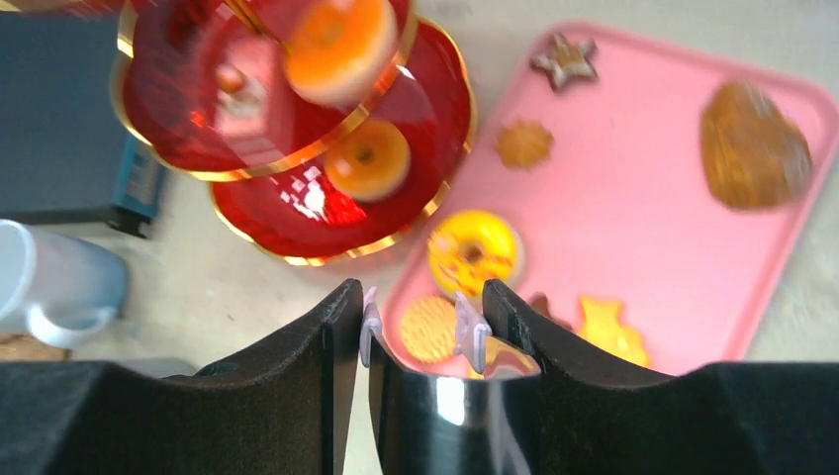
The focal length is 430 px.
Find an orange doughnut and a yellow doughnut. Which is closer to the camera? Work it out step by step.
Orange doughnut: at (368, 160), depth ≈ 33.6 cm
Yellow doughnut: at (476, 249), depth ≈ 30.4 cm
Compare the depths: 30.4 < 33.6
Closer: yellow doughnut
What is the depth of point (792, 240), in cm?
27.1
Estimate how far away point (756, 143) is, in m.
0.28
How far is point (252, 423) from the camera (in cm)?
5.5
